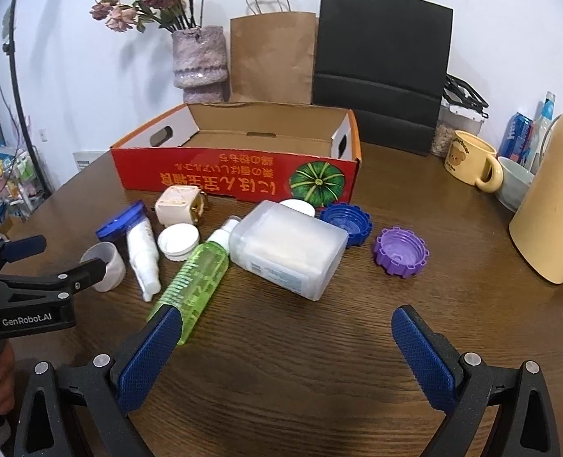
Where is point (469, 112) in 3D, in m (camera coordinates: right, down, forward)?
(0.361, -0.226, 0.347)

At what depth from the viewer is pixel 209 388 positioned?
14.0 cm

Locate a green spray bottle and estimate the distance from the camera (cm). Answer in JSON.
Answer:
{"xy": [197, 278], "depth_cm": 17.7}

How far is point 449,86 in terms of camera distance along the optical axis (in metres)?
0.348

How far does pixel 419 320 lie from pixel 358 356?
0.091 meters

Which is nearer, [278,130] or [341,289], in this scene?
[341,289]

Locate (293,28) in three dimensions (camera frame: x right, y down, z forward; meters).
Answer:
(0.022, -0.409, 0.397)

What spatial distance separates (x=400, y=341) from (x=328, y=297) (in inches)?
4.15

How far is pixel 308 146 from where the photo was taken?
42.6cm

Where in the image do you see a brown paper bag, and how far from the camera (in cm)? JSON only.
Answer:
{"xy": [273, 56], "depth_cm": 44.4}

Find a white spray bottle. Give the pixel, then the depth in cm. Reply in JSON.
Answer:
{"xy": [143, 257], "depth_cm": 19.7}

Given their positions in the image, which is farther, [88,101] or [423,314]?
[88,101]

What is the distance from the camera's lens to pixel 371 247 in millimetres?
242

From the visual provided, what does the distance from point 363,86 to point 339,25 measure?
12.9 cm

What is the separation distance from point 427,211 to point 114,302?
372 mm

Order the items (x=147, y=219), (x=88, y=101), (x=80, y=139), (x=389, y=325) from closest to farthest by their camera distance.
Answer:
(x=389, y=325), (x=147, y=219), (x=88, y=101), (x=80, y=139)

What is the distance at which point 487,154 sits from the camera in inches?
12.35

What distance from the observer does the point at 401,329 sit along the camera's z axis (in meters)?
0.095

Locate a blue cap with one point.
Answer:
[347,222]

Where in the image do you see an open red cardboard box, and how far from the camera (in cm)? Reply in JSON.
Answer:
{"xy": [234, 175], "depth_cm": 27.1}

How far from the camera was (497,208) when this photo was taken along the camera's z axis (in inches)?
12.28

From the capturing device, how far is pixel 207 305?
191 mm

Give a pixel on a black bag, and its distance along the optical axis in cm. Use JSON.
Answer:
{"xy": [382, 65], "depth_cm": 36.2}
